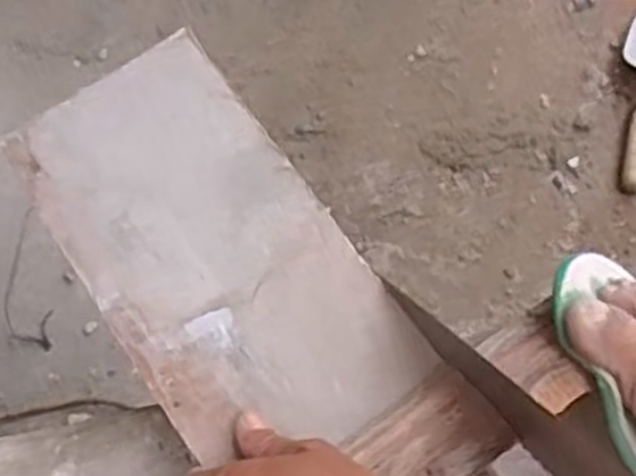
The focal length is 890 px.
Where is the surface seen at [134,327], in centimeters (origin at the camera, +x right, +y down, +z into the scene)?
(-10.9, 5.4, 52.6)

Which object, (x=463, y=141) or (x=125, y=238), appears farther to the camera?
(x=463, y=141)

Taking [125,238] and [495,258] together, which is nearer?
[125,238]

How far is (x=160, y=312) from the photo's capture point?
1.743 feet

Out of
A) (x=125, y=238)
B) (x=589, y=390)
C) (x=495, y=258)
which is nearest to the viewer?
(x=589, y=390)

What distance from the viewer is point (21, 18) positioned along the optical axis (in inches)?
45.30

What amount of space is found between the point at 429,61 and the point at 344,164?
0.182 metres

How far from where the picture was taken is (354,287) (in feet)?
1.779

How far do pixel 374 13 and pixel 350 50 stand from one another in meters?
0.064

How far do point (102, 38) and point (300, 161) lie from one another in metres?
0.306

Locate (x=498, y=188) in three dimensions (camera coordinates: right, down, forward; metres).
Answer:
(0.227, -0.063, 1.122)

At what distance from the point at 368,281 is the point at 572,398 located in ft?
0.443

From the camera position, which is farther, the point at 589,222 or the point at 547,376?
the point at 589,222

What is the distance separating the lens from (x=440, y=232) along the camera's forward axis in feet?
3.625

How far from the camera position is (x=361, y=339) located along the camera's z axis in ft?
1.749

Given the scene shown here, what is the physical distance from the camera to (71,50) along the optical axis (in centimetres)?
113.7

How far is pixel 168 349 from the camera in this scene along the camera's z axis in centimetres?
52.4

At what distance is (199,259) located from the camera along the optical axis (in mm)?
542

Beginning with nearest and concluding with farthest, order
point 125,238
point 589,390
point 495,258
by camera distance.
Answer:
point 589,390 → point 125,238 → point 495,258

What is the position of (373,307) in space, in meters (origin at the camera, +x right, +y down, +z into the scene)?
(0.034, 0.042, 0.538)

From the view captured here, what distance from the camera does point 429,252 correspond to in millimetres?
1094

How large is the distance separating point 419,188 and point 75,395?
19.28 inches

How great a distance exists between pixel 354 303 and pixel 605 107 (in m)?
0.733
